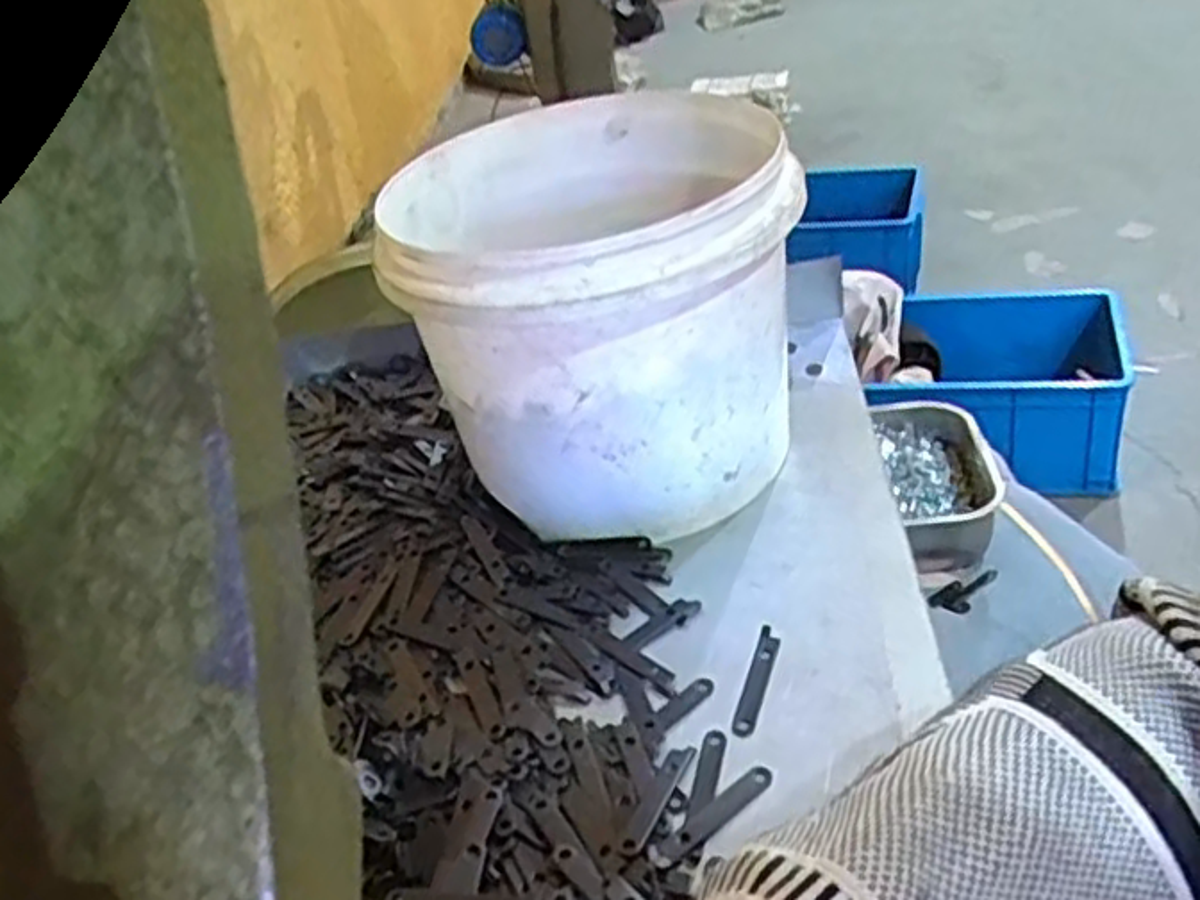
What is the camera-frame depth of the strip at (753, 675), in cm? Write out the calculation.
Opposite edges: (772, 630), (740, 737)
Real size across the view: about 4.3 cm
Size in the image = sqrt((772 - 740)^2 + (737 - 630)^2) = 112 px
Focal length: about 1070 px
Depth = focal length * real size / size in the image = 1070 * 4.3 / 112 = 41.1 cm
